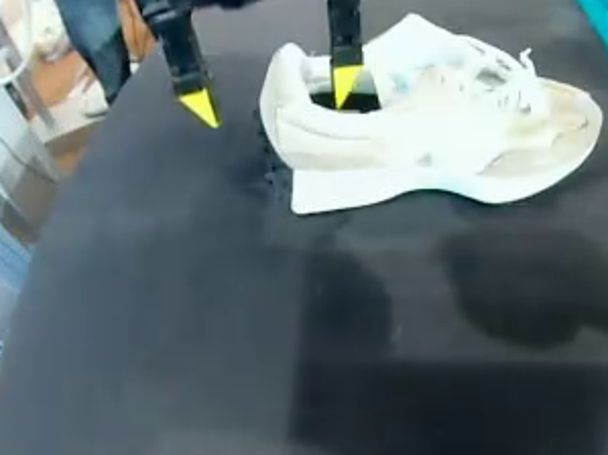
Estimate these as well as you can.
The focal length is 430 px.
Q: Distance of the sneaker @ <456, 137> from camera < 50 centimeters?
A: Yes.
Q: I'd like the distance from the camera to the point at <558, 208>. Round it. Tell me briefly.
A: It's roughly 31 centimeters from the lens.
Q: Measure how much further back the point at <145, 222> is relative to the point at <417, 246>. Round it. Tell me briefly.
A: by 6 centimeters
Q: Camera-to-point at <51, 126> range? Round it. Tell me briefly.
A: 181 centimeters.
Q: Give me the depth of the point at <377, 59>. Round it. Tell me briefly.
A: 31 centimeters or so.
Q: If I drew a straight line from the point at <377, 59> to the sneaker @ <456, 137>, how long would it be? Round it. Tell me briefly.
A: Looks like 9 centimeters.
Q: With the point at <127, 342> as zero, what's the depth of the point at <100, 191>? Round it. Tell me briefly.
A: I'd say 10 centimeters.
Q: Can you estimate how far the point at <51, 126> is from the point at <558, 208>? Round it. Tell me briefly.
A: The distance is about 216 centimeters.
